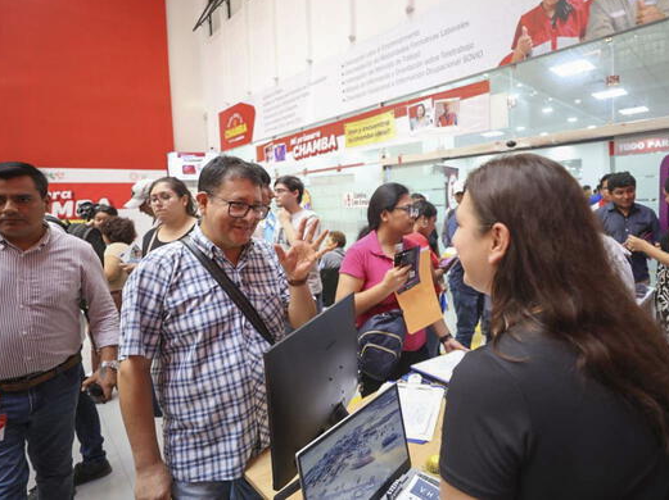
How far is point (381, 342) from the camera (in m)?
1.923
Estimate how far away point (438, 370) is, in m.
1.891
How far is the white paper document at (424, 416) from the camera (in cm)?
158.2
